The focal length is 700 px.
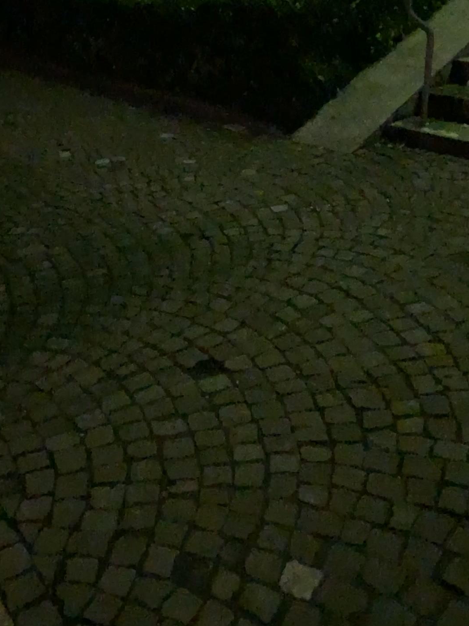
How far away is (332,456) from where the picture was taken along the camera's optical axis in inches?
79.5

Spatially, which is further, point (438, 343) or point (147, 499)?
point (438, 343)

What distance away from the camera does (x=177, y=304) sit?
2.90m

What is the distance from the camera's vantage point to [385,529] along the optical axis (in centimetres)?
178

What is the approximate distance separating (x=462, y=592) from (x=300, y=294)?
150 cm

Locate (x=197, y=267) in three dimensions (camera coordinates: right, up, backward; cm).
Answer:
(-17, 21, -319)

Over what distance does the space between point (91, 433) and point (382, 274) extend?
4.80 ft

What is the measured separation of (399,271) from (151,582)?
1831mm

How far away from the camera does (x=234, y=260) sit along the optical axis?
323 centimetres

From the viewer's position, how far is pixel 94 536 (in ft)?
5.93

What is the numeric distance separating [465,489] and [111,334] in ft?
4.75

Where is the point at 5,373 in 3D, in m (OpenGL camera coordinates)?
(-0.84, -0.22, -2.54)

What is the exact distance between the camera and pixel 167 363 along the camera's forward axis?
252 centimetres

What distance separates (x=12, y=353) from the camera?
2672 millimetres

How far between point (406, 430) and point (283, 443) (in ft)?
1.20

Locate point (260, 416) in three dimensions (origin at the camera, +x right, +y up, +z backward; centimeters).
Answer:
(8, -33, -220)

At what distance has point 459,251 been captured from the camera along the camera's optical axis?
319 centimetres

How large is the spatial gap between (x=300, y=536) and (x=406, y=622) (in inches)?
13.0

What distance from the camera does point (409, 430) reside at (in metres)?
2.09

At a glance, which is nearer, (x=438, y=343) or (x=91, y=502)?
(x=91, y=502)
